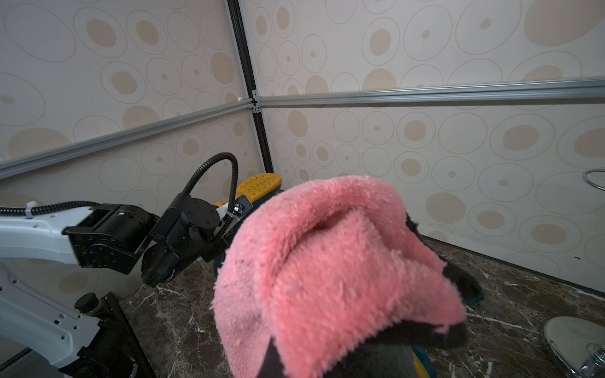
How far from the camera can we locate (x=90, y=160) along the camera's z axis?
0.583 m

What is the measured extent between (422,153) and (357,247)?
679mm

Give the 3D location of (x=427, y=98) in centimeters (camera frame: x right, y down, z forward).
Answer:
(32.1, -21.2, 53.8)

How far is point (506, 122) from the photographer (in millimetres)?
490

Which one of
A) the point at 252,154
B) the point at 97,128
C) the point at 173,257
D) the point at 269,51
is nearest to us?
the point at 173,257

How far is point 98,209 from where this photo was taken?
0.982 ft

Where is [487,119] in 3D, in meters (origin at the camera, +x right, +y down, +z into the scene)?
(0.448, -0.155, 0.508)

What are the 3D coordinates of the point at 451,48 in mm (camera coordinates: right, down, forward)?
(349, -304, 492)

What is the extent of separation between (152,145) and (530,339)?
1.081 meters

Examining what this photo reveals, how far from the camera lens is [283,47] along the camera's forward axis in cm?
76.3

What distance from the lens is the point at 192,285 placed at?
0.663 meters

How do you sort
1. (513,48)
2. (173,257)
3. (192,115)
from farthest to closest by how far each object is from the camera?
(192,115) > (513,48) > (173,257)

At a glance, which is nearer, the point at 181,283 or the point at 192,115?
the point at 181,283

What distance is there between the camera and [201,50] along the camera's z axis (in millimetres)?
753

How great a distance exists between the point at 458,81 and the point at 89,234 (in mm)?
750

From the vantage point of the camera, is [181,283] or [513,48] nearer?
[513,48]

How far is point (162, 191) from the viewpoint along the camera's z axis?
744mm

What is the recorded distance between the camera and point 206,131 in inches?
32.45

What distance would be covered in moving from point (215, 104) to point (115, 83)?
0.301 meters

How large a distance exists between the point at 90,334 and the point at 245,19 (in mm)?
972

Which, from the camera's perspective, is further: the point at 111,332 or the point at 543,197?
the point at 543,197

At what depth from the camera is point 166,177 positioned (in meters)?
0.744

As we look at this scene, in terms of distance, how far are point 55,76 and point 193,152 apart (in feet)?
1.208
